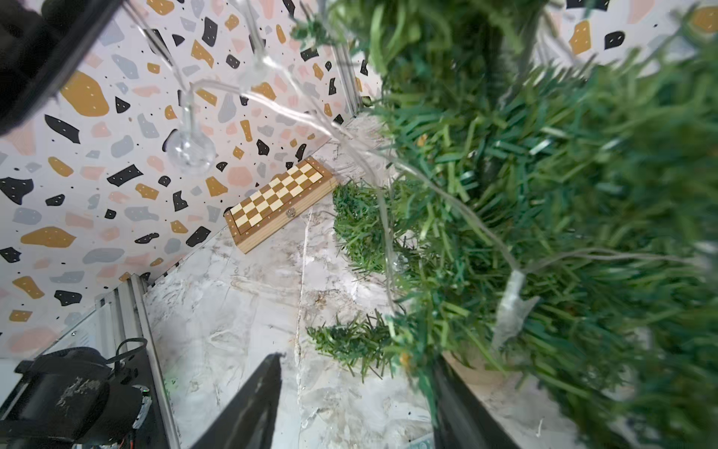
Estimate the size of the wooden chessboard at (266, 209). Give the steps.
Real size ≈ 23.8 cm
Endpoints: (232, 235), (324, 167)
Size in pixels = √((324 - 232)² + (235 - 167)²) = 114 px
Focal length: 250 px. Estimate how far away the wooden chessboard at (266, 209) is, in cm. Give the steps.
Depth = focal length × real size / size in pixels = 250 × 23.8 / 114 = 52.2 cm
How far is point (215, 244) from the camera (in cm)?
56.3
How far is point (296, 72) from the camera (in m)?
0.657
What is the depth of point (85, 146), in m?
0.458
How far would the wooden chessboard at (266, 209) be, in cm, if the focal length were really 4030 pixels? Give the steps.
Depth = focal length × real size / size in pixels = 4030 × 23.8 / 114 = 841.4 cm
